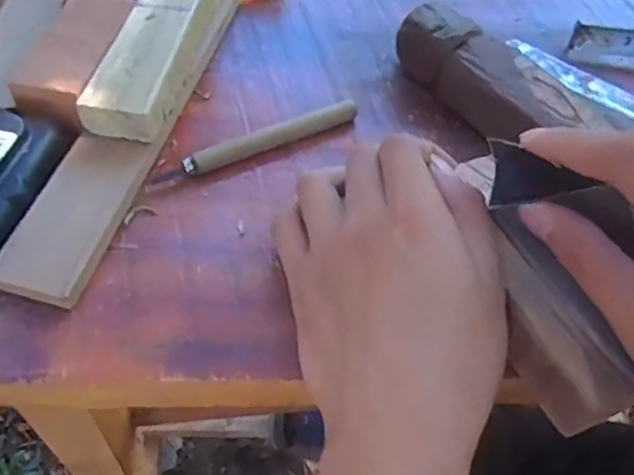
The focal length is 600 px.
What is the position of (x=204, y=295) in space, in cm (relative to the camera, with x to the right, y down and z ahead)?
(-5.4, 2.8, 28.4)

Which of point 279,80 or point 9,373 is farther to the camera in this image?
point 279,80

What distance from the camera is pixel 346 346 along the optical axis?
0.788 feet

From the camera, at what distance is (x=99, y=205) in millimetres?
306

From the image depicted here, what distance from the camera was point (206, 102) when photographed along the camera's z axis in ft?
1.201

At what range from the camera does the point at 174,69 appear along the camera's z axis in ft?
1.131

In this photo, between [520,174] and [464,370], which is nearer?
[464,370]

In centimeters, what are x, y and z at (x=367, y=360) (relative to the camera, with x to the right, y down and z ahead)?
(1.9, 4.7, 23.2)

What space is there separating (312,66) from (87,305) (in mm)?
217

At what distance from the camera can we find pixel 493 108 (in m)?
0.339

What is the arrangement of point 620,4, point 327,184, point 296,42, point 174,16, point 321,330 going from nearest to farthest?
point 321,330 < point 327,184 < point 174,16 < point 296,42 < point 620,4

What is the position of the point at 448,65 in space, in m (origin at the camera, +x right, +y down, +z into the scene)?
(0.076, -0.101, 0.357)

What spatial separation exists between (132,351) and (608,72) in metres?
0.355

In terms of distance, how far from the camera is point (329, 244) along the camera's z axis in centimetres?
26.5

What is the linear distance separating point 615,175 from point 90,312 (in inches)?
8.83

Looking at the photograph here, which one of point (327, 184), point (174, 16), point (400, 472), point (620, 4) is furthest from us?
point (620, 4)

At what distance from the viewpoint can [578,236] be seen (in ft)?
0.783

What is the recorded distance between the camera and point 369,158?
0.282 m

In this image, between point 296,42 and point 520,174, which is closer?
point 520,174

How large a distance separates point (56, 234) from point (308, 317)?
0.441ft

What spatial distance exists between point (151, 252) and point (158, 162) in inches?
2.50

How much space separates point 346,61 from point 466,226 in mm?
191

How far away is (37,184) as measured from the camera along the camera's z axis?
1.000 ft
